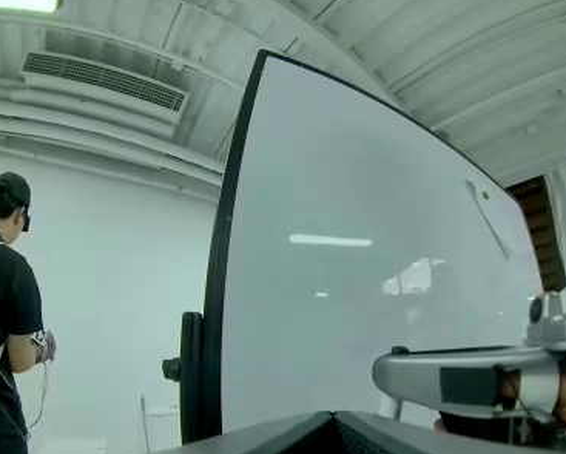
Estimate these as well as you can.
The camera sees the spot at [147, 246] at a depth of 190.3 cm.
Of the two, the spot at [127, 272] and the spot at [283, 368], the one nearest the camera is the spot at [283, 368].
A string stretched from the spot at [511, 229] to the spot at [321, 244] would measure 80.3 cm.
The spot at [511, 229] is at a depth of 60.8 cm.
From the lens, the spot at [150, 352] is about 162.4 cm away.
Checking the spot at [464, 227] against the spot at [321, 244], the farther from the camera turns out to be the spot at [464, 227].
